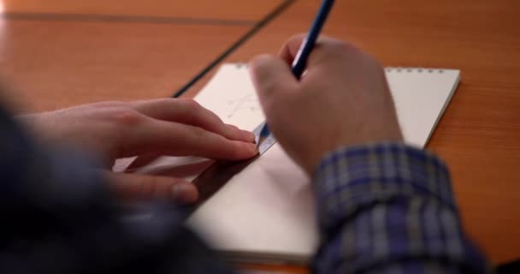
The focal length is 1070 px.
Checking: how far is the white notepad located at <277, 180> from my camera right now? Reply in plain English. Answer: The camera is separated from the white notepad located at <277, 180> by 27.3 inches.
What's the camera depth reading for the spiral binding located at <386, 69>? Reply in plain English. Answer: The distance from the camera to the spiral binding located at <386, 69> is 34.2 inches.
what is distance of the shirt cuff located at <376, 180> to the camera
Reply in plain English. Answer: The picture puts the shirt cuff located at <376, 180> at a depth of 23.5 inches.
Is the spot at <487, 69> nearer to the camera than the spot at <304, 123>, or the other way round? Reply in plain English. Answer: Looking at the spot at <304, 123> and the spot at <487, 69>, what sits nearer the lens is the spot at <304, 123>.
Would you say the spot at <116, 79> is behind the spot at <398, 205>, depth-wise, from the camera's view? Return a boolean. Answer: True
